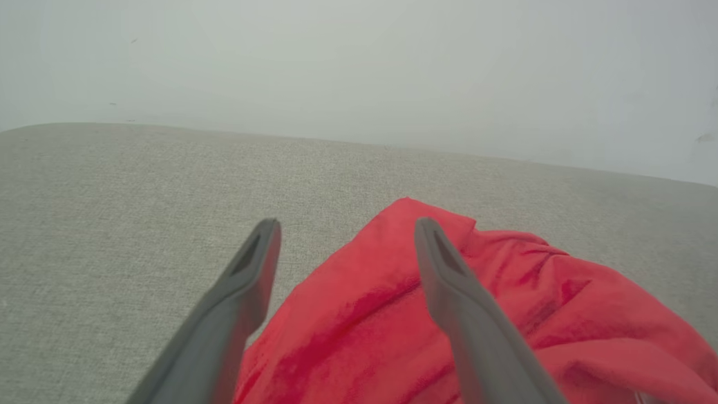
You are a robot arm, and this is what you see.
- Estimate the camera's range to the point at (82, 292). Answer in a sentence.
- Seen from the camera, the point at (82, 292) lies at a depth of 20.3 centimeters.
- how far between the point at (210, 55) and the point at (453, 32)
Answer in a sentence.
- distance from the point at (210, 55) to the point at (453, 32) is roughly 37.7 centimeters
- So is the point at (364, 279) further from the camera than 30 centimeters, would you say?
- No.
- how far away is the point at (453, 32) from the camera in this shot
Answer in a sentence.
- From the lens, the point at (453, 32) is about 51.4 centimeters away.
